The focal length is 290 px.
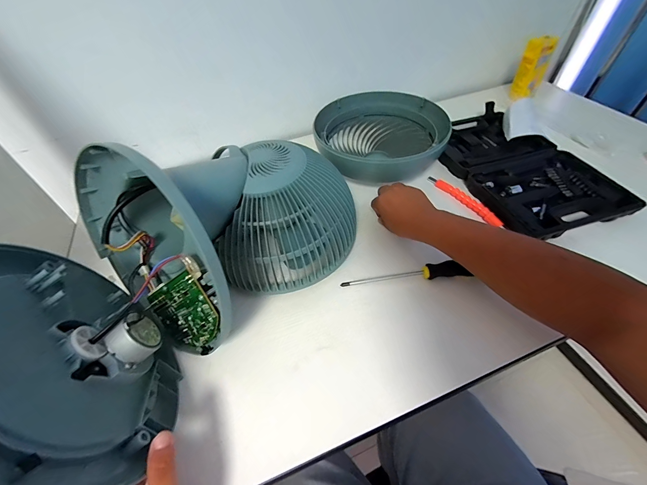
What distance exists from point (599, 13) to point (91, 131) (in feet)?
4.459

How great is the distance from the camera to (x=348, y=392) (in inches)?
13.65

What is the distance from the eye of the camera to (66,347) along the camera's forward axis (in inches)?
9.67

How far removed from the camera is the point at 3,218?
0.383 m

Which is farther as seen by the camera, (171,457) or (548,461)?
(548,461)

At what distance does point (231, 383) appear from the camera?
348 millimetres

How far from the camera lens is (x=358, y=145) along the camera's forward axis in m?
0.639

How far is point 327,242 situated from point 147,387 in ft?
0.964

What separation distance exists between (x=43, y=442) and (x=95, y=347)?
81mm

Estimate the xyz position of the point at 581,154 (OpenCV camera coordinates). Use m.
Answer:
(0.591, -0.202, 0.662)

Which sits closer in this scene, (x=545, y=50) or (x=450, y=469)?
(x=450, y=469)

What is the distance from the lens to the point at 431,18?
1032mm

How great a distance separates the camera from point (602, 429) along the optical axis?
76.9 cm

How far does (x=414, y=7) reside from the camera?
3.442 ft

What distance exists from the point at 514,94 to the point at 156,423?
3.520ft

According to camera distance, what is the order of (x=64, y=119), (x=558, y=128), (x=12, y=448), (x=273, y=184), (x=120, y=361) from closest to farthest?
1. (x=12, y=448)
2. (x=120, y=361)
3. (x=273, y=184)
4. (x=64, y=119)
5. (x=558, y=128)

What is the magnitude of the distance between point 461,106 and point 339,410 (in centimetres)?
89.2

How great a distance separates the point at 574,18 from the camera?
2.708ft

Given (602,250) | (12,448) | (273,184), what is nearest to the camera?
(12,448)

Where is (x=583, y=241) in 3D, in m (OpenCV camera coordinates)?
(0.674, -0.002, 0.749)

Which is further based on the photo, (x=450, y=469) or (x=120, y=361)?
(x=450, y=469)

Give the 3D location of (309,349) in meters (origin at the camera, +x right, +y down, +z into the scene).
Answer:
(-0.018, 0.137, 0.372)

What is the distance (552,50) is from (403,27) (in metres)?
0.590
